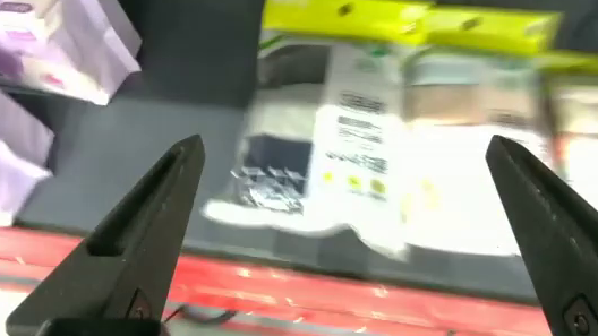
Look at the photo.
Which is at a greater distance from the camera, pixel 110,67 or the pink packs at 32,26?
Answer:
It's pixel 110,67.
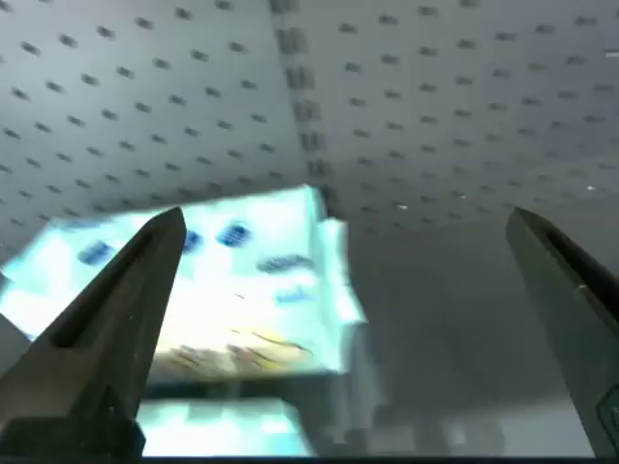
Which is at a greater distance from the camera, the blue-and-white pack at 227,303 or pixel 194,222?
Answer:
It's pixel 194,222.
